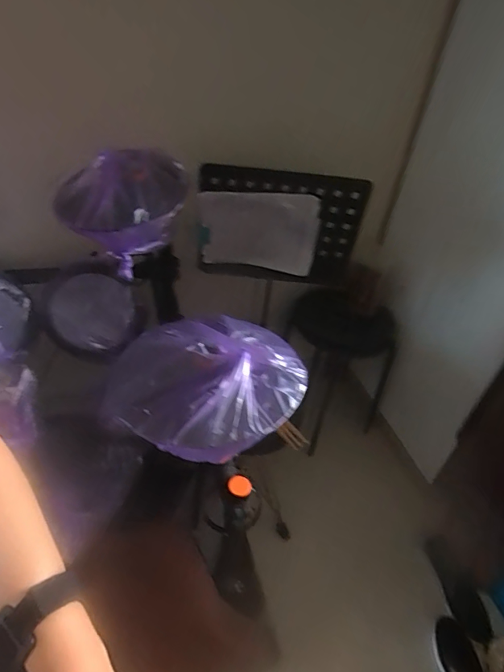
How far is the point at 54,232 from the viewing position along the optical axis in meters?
1.02

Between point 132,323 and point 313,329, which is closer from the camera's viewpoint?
point 132,323

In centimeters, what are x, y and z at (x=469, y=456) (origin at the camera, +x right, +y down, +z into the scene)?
(65.4, 36.0, 130.2)

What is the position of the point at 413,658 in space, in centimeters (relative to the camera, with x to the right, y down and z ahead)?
(46.3, 92.1, 124.2)

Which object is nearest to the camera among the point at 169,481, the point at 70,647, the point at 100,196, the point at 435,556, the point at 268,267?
the point at 70,647

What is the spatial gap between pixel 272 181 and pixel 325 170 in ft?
0.43

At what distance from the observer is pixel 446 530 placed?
4.301 feet

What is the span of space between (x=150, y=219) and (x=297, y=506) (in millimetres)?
1185

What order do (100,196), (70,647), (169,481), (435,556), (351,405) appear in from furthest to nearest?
1. (351,405)
2. (435,556)
3. (169,481)
4. (100,196)
5. (70,647)

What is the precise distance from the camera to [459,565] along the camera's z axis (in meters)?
1.27

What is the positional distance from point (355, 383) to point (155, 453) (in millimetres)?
833

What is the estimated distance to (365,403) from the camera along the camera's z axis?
5.066 ft

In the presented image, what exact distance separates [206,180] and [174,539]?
0.86m

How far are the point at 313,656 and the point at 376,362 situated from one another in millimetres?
942

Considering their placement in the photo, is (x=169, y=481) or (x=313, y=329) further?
(x=313, y=329)

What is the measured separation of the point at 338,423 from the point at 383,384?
0.21m

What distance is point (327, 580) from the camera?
4.626ft

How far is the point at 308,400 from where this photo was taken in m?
1.60

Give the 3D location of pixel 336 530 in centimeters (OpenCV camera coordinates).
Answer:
(28.6, 65.9, 145.9)

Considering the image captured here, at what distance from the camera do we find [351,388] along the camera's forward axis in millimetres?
1567

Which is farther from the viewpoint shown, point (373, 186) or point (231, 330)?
point (373, 186)

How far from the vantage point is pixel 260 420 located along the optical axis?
582 mm

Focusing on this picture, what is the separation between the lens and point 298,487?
5.036ft
